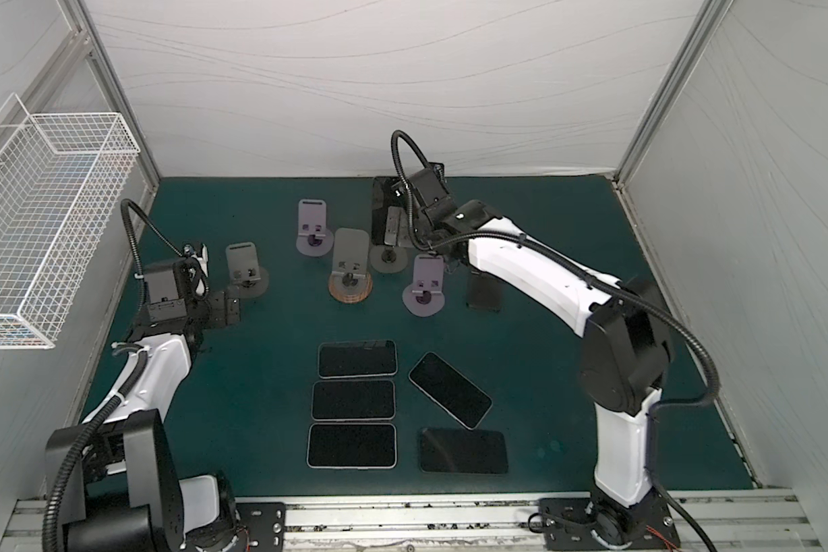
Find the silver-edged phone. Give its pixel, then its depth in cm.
(431, 376), 91.0 cm
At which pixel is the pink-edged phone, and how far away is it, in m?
(375, 400), 0.891 m
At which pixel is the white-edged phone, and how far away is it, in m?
(361, 446), 0.833 m
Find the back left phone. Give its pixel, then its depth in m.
(383, 359), 0.919 m
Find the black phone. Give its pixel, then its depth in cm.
(442, 451), 104.9 cm
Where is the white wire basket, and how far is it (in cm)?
(15, 216), 74.1 cm
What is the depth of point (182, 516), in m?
0.47
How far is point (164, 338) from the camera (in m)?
0.61
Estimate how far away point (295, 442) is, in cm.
83.2
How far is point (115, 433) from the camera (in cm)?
45.4
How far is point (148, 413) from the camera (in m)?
0.45
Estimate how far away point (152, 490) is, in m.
0.42
